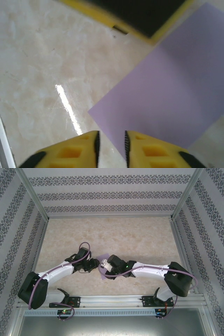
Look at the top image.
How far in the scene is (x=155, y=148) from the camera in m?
0.071

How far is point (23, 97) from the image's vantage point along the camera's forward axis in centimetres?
17.4

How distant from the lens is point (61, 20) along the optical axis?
0.187m

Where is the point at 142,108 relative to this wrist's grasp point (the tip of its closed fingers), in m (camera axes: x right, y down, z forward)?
(0.034, -0.010, 0.062)

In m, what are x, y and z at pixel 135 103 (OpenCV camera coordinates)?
(0.026, 0.020, 0.157)

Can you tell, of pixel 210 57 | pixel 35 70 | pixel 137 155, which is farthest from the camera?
pixel 35 70

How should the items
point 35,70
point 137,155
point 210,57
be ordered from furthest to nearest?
point 35,70
point 210,57
point 137,155

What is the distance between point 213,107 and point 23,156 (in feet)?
0.735

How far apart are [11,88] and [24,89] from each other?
0.019m

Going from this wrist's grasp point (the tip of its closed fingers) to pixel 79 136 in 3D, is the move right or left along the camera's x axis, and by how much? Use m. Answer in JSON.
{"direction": "left", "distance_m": 0.020}

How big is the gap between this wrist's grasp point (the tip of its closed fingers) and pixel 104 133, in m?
0.065

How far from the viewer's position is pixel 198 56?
0.515 ft

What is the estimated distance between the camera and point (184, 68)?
0.514 ft

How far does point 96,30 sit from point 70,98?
0.301ft

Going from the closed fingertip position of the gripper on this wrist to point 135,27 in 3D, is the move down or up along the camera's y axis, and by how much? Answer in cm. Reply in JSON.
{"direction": "up", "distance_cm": 5.8}

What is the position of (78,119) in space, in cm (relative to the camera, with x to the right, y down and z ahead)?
(-4.0, 4.0, 16.1)

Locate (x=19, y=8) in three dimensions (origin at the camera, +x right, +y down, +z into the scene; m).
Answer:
(-0.134, -0.112, 0.198)

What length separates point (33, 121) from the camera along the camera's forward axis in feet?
0.549

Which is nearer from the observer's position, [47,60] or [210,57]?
[210,57]

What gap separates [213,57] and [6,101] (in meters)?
0.259

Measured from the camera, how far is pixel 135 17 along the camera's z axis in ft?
0.167

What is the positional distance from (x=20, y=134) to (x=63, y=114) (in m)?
0.059

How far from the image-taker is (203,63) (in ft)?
0.509

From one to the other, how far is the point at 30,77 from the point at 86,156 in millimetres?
155

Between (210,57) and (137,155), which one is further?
(210,57)

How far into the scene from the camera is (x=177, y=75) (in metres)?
0.156
